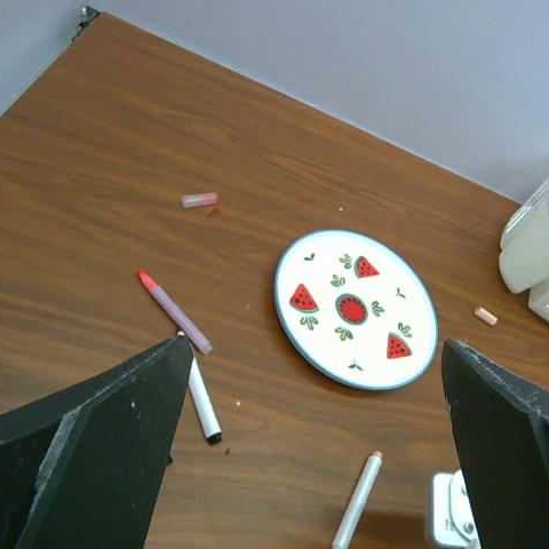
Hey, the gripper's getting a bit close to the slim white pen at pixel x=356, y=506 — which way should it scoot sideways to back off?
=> Left
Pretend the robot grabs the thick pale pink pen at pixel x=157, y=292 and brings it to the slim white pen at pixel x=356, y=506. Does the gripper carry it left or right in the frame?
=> Right
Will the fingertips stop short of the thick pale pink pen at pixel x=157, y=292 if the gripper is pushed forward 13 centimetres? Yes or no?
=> Yes
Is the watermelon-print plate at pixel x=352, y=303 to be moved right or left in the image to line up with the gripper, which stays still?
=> Left
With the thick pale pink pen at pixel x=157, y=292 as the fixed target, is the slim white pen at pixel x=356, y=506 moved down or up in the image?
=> Up
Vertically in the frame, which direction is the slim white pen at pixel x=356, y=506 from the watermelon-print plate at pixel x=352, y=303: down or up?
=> Down
